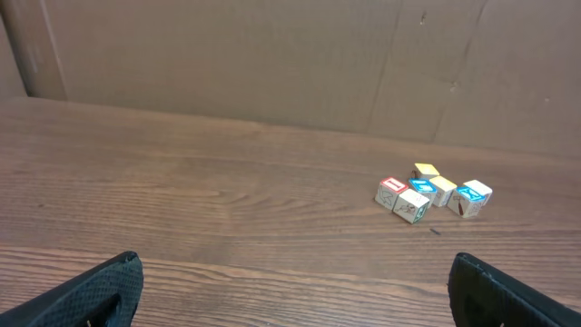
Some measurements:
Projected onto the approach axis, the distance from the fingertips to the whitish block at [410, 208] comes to 24 cm.
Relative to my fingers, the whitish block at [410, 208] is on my right.
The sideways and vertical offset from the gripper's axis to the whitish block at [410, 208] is 15 cm right and 14 cm down.
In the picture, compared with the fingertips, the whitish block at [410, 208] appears higher.
